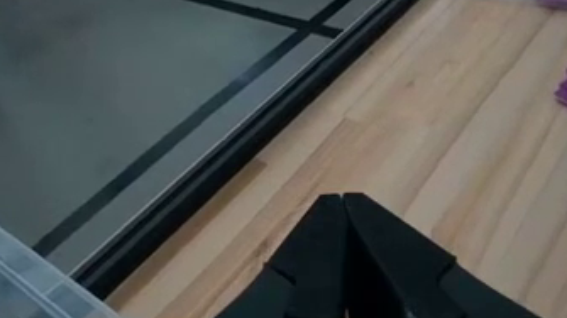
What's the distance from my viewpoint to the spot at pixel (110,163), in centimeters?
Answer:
approx. 181.9 centimeters
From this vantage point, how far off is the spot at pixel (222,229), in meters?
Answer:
approx. 0.400 meters
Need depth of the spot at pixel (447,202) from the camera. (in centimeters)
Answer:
approx. 37.9 centimeters
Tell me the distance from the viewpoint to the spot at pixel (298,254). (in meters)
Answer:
approx. 0.079 meters
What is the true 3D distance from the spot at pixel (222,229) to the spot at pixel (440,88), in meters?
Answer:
approx. 0.221 meters
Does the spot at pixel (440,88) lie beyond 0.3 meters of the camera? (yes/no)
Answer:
yes
